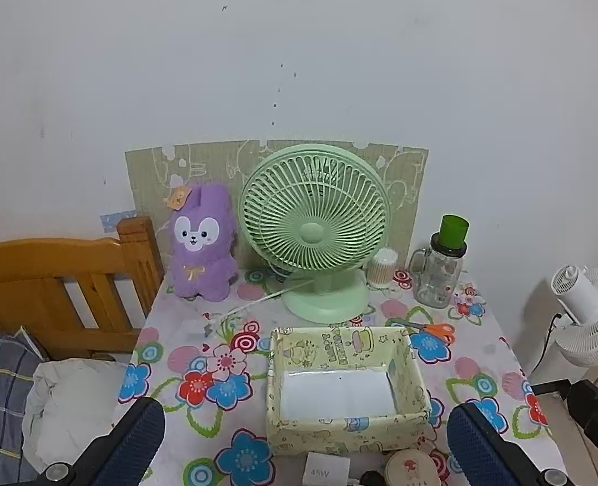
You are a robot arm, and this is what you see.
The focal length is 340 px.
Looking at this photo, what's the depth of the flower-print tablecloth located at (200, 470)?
Roughly 36.3cm
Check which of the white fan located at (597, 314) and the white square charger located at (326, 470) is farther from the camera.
The white fan
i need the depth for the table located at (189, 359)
Roughly 53.1cm
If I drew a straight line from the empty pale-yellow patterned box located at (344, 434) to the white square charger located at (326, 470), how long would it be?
Roughly 6.1cm
